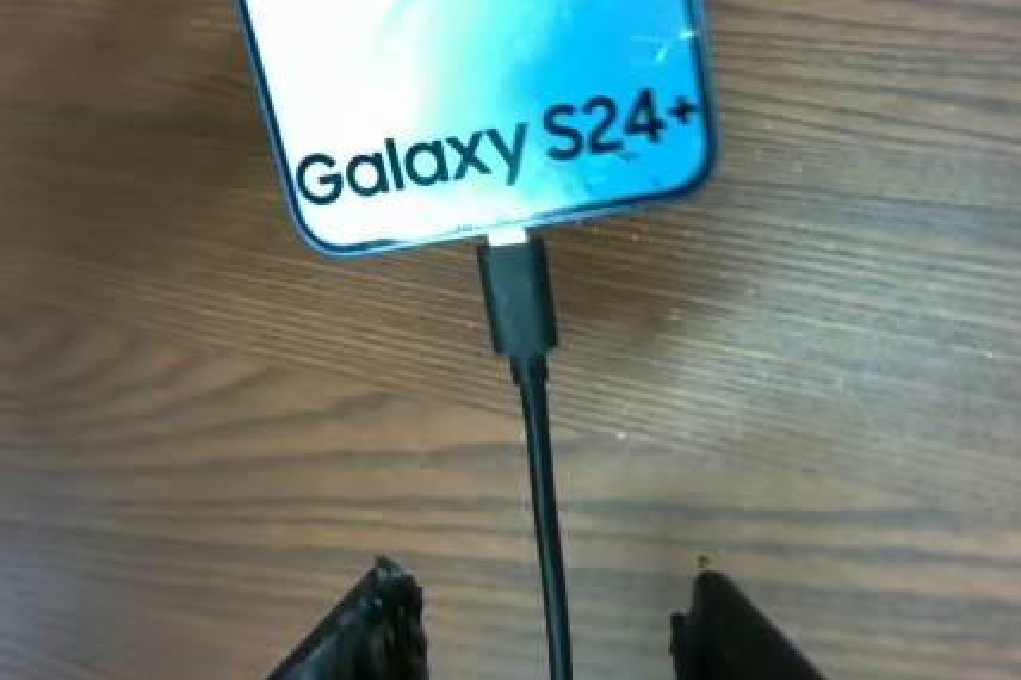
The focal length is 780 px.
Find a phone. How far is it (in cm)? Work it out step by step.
Pixel: (473, 29)
Endpoints: (258, 80), (703, 25)
Span in pixels = sqrt((703 - 258)**2 + (80 - 25)**2) = 448 px
Physical span ~ 7.1 cm
Depth = focal length * physical span / span in pixels = 780 * 7.1 / 448 = 12.4 cm
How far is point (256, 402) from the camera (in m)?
0.283
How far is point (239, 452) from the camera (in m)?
0.282
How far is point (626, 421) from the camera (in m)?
0.249
